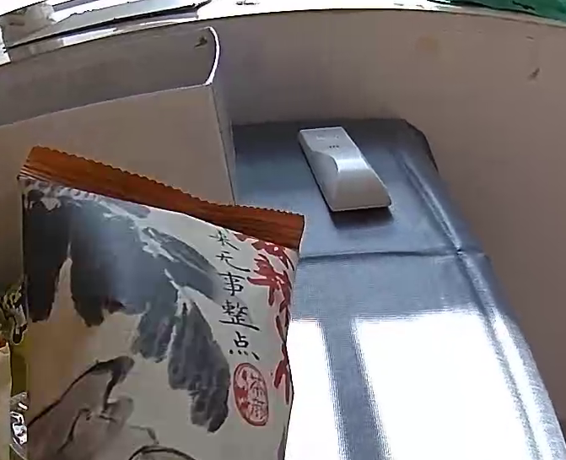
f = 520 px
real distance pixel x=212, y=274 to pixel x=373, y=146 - 40.2 cm.
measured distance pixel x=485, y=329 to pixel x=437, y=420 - 7.2 cm.
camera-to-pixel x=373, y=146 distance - 48.7 cm.
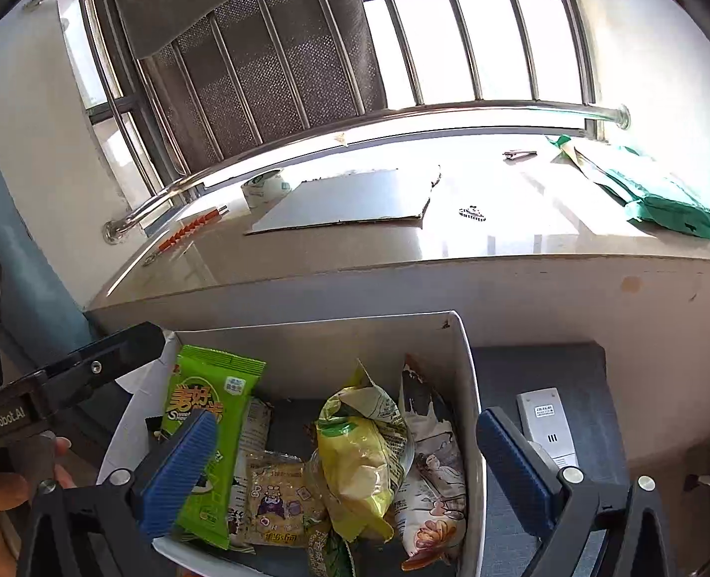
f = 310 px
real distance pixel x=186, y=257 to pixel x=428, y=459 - 48.4 cm.
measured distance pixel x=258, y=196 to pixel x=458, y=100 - 45.7 cm.
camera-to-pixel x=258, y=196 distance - 55.9 cm.
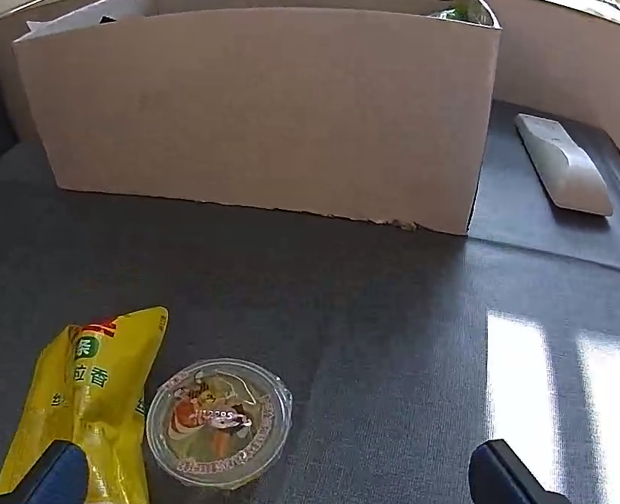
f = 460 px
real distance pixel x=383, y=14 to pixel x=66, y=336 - 19.9 cm.
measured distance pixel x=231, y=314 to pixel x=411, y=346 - 8.3 cm.
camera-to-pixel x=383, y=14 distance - 18.8 cm.
